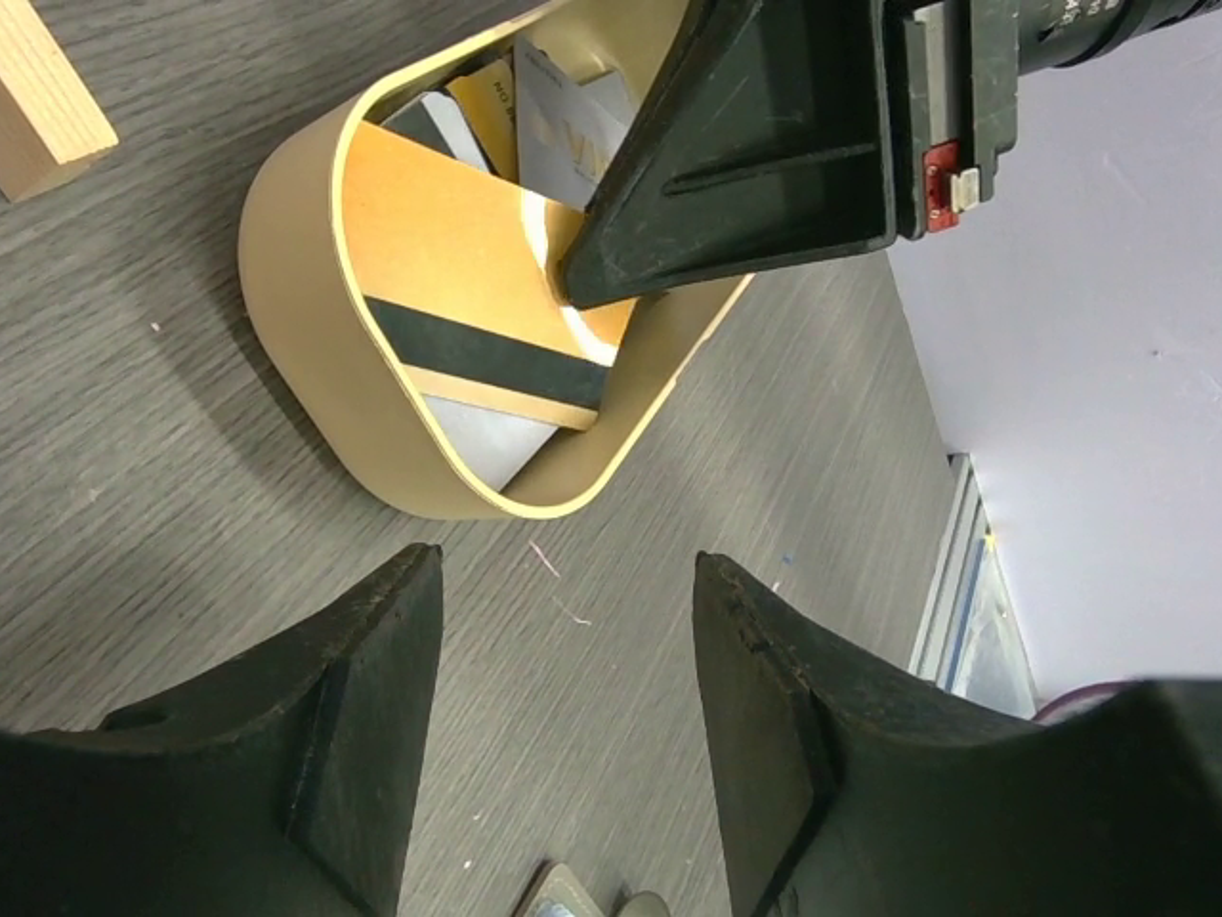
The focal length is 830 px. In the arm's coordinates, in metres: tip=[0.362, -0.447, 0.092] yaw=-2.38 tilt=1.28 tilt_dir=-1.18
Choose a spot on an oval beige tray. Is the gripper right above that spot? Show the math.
Oval beige tray: at (598, 37)
Spot straight below the gripper: (339, 583)
Offset right in the picture: about 0.066 m
Offset up in the picture: about 0.178 m
Picture right, in the arm's axes = (cos(yaw), sin(yaw)) = (cos(-2.38), sin(-2.38)) = (-0.724, -0.690)
Picture up, in the arm's axes = (-sin(yaw), cos(yaw)) = (0.690, -0.724)
Move = offset right * picture right + offset up * picture up = 0.066 * (-0.724, -0.690) + 0.178 * (0.690, -0.724) = (0.075, -0.174) m
Goal = tip + move = (0.362, -0.447) + (0.075, -0.174) = (0.437, -0.621) m
Length of the move = sqrt(0.075^2 + (-0.174)^2) = 0.189 m
Lined up (within 0.02 m)? 0.189 >= 0.02, so no
